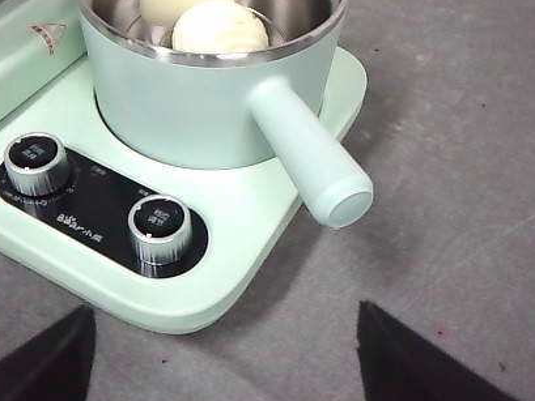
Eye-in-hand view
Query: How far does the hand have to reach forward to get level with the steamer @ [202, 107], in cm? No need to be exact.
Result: 20 cm
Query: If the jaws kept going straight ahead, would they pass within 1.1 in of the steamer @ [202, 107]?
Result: Yes
